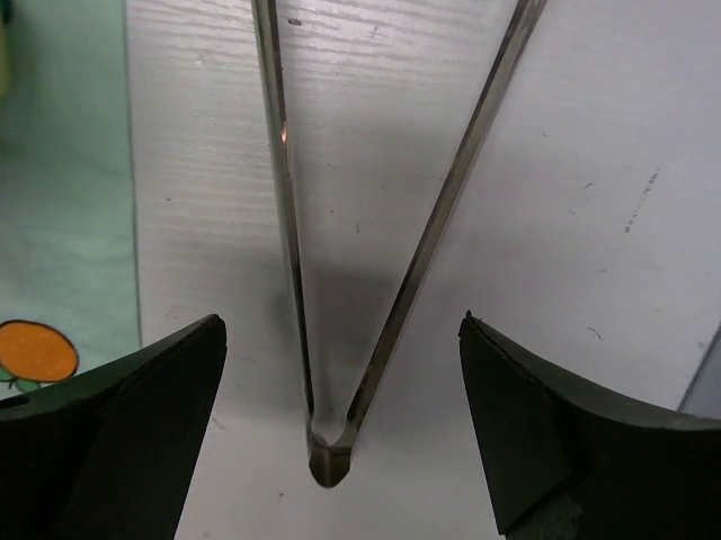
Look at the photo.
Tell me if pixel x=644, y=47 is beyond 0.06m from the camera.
yep
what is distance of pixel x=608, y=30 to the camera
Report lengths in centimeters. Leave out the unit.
14.7
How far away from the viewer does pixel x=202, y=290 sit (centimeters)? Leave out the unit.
18.1
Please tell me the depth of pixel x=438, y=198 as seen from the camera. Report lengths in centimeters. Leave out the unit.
16.8
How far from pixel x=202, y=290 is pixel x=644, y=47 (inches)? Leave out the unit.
7.3
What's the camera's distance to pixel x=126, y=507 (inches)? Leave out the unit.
3.4
